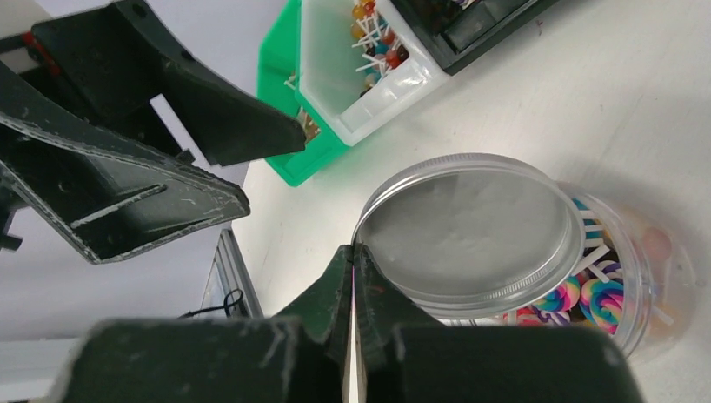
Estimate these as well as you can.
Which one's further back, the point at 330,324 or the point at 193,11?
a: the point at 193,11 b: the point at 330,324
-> a
